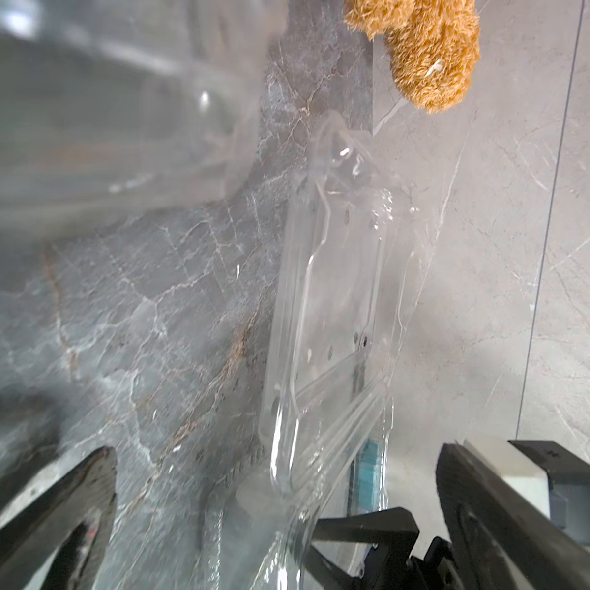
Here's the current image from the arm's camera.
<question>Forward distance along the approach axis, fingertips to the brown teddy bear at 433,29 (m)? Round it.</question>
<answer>0.24m</answer>
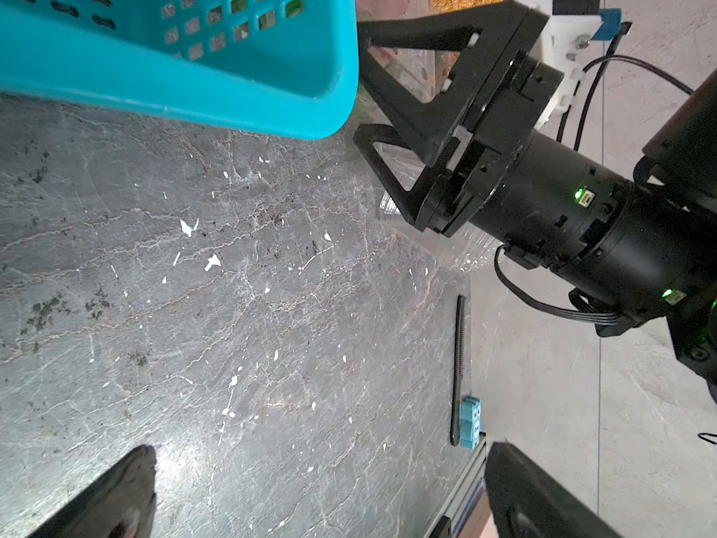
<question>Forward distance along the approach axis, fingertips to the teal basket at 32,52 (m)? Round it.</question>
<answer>0.01m</answer>
